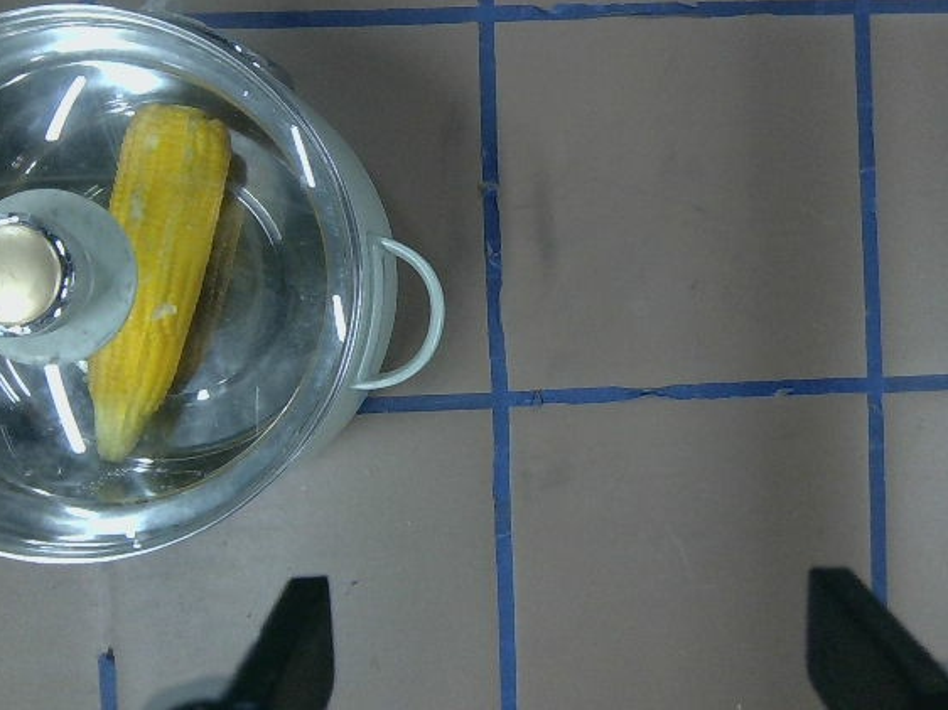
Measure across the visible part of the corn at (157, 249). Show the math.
True size ≈ 18.4 cm
Edge pixels: (116, 460), (186, 107)
Apparent size = sqrt((186 - 116)^2 + (460 - 107)^2) = 360 px
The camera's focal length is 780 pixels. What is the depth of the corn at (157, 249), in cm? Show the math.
Distance = focal length * true size / apparent size = 780 * 18.4 / 360 = 39.9 cm
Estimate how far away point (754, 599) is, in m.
0.490
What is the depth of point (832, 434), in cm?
49.1
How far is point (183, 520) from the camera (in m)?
0.350
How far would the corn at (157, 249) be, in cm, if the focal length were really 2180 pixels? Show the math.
Distance = focal length * true size / apparent size = 2180 * 18.4 / 360 = 111.4 cm
